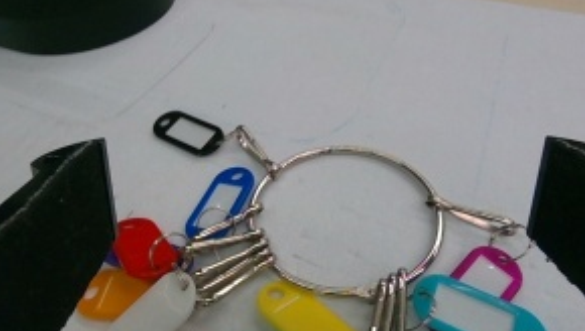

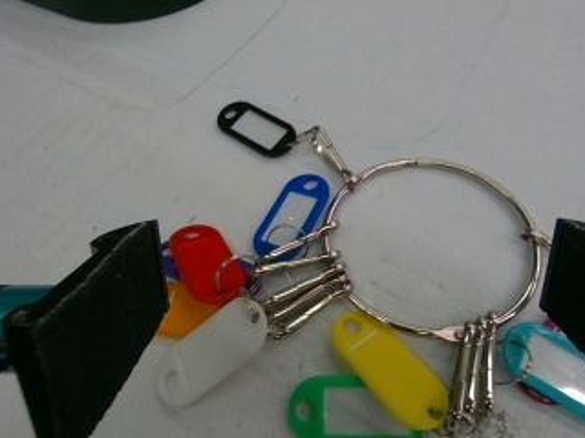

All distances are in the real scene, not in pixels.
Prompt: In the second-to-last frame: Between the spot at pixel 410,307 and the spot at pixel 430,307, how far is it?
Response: 0.9 centimeters

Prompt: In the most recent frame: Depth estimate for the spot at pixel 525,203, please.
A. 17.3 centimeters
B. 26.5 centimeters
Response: A

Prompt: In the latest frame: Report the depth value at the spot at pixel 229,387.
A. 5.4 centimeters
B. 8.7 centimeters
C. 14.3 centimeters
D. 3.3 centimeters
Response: C

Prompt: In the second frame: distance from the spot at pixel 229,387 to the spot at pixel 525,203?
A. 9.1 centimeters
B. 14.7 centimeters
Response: B

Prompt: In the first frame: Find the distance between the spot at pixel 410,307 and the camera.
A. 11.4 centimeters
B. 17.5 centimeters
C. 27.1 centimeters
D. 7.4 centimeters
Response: B

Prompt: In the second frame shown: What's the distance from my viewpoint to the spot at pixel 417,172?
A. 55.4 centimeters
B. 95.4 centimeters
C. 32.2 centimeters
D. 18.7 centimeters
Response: D

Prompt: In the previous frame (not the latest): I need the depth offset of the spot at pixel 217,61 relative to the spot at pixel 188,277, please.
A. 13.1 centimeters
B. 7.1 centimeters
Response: A

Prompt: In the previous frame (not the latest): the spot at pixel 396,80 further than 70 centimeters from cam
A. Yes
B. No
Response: B

